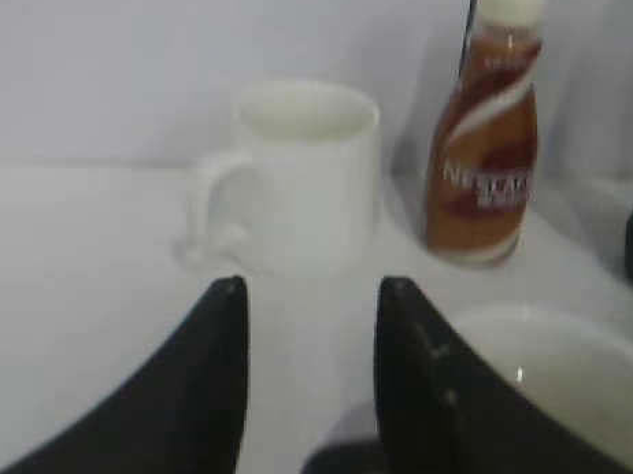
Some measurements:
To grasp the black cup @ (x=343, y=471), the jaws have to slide right.
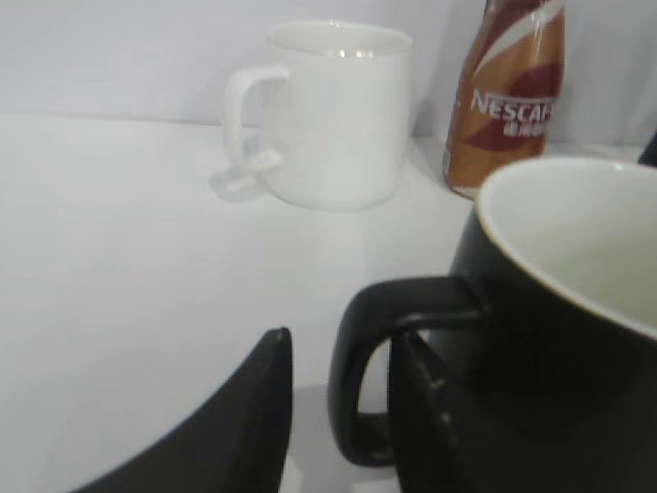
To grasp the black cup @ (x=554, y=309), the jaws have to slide right.
